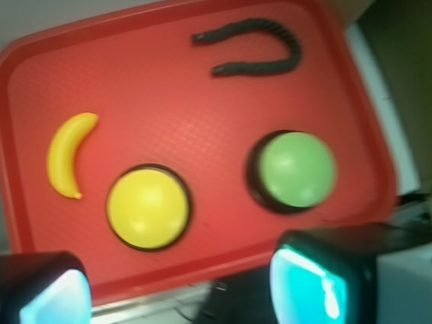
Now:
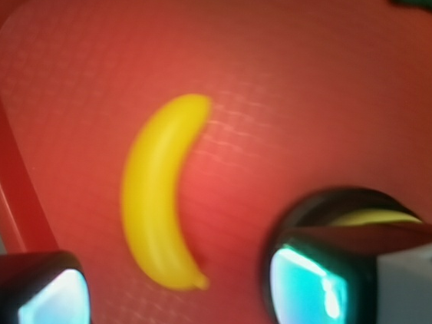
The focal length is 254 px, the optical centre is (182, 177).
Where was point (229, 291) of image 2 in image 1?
[93, 206]
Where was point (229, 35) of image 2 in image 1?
[117, 89]
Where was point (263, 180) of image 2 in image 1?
[118, 157]
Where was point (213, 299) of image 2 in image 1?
[85, 209]
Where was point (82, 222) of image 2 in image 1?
[33, 164]
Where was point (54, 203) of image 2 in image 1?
[23, 153]
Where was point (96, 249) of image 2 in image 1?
[37, 177]
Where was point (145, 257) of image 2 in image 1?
[53, 178]
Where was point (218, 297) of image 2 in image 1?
[88, 209]
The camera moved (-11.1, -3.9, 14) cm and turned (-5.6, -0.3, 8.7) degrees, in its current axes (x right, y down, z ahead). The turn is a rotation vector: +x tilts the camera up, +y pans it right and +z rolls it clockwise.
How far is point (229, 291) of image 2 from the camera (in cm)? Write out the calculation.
Match in image 1: (93, 206)
Lens distortion: small
Corrected for the turn = (93, 206) rotated by (5.6, 0.3, -8.7) degrees = (99, 194)
Disparity in x = 99 − 229 = -130 px
Pixels from centre = 99 − 182 = -83 px
Depth = (focal length × move right − pixels from centre × move ahead) / disparity = (254 × (-11.1) − (-83) × 14) / (-130) = (-2819.4 − (-1162)) / (-130) = -1657.4 / (-130) = 12.7 cm
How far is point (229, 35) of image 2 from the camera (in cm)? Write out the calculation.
Match in image 1: (117, 89)
Lens distortion: small
Corrected for the turn = (117, 89) rotated by (5.6, 0.3, -8.7) degrees = (101, 72)
Disparity in x = 101 − 229 = -128 px
Pixels from centre = 101 − 182 = -81 px
Depth = (focal length × move right − pixels from centre × move ahead) / disparity = (254 × (-11.1) − (-81) × 14) / (-128) = (-2819.4 − (-1134)) / (-128) = -1685.4 / (-128) = 13.2 cm
